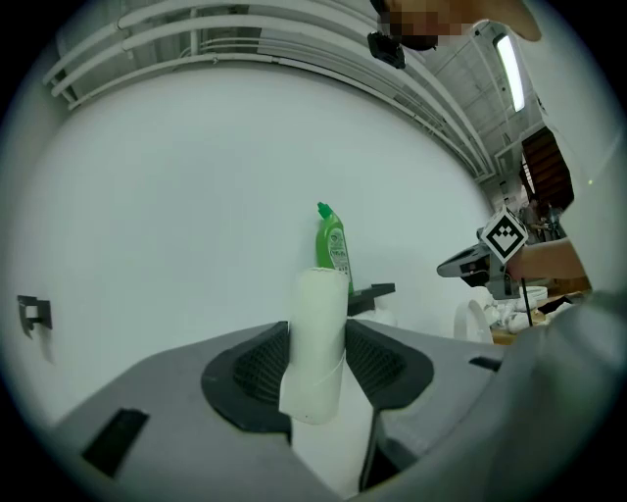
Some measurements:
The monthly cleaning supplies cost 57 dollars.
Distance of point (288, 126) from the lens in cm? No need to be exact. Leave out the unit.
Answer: 46
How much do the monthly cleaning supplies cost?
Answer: They cost 57 dollars.
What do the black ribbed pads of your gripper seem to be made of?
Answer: They seem to be made of rubber or a flexible plastic.
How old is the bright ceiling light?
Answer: I can't tell how old the light is from a photo.
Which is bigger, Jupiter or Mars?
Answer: Jupiter is much bigger than Mars.
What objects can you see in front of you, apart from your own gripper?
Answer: A green bottle, a white roll-like object, a black-and-white square marker, another gripper
